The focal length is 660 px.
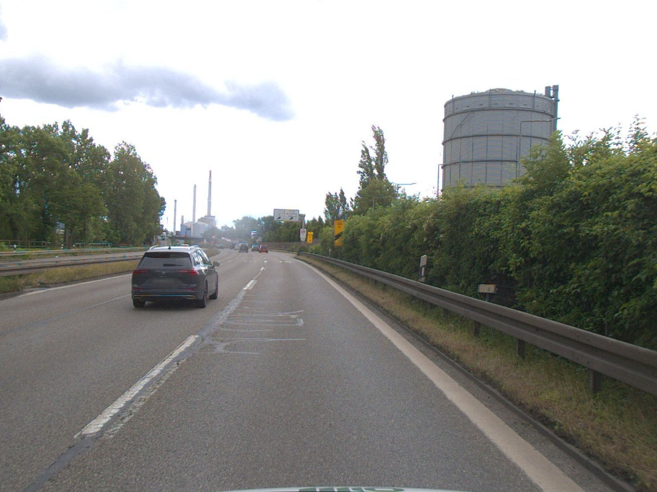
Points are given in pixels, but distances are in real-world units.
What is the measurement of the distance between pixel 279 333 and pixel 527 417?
6.39 meters

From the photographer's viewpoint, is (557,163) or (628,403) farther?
(557,163)

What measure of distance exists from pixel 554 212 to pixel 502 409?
289cm

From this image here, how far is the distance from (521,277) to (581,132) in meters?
2.12

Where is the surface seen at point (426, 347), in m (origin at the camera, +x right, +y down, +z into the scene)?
(1.51, 1.50, 10.27)

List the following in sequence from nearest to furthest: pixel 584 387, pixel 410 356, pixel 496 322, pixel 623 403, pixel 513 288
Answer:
1. pixel 623 403
2. pixel 584 387
3. pixel 496 322
4. pixel 410 356
5. pixel 513 288

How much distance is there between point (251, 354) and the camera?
9391 mm

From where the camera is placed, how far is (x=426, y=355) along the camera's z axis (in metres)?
9.45

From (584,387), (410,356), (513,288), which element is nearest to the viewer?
(584,387)

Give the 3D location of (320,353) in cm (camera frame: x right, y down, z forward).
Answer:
(-11, 147, 953)

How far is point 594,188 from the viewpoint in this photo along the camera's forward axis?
756cm

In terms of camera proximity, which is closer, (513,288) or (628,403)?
(628,403)

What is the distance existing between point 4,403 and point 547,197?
6.51m

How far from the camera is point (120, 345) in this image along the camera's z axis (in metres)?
10.2

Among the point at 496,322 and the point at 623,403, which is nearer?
the point at 623,403

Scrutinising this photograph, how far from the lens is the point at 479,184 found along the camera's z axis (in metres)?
15.2

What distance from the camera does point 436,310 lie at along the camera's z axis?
1290cm

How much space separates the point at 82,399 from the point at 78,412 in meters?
0.40

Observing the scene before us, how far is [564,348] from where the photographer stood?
21.5 ft

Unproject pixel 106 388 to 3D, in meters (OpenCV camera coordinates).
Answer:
(-2.36, 1.45, 7.02)

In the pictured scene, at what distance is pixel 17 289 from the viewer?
20700 millimetres

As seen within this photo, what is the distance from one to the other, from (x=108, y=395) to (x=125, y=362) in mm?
1952

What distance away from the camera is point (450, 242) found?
571 inches
